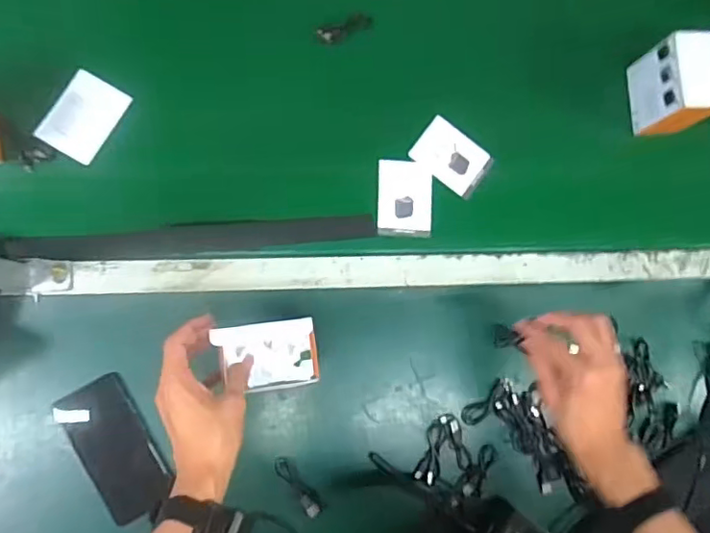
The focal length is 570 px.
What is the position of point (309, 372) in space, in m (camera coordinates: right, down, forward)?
(-0.047, 0.111, 0.606)

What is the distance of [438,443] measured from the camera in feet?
2.34

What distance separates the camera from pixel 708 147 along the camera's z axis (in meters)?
0.85

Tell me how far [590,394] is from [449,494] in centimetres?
25.6

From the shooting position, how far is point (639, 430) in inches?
28.68

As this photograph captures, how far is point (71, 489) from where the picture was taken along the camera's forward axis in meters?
0.68

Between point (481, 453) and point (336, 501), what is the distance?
0.620 ft

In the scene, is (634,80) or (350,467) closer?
(350,467)

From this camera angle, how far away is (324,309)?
723 mm

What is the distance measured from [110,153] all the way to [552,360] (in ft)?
1.99

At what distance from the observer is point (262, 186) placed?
0.78 meters

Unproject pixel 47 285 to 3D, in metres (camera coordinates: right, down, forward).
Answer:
(-0.355, 0.022, 0.695)

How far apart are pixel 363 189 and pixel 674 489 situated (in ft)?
1.85

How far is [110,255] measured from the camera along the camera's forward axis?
711 millimetres

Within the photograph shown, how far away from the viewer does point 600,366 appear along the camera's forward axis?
1.749 feet

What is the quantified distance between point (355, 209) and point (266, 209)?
118 mm

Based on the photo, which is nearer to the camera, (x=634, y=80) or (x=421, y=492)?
(x=421, y=492)

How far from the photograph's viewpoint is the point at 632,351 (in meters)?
0.75

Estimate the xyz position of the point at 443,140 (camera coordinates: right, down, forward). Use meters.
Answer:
(0.120, -0.169, 0.770)

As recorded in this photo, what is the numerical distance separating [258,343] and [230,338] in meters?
0.03
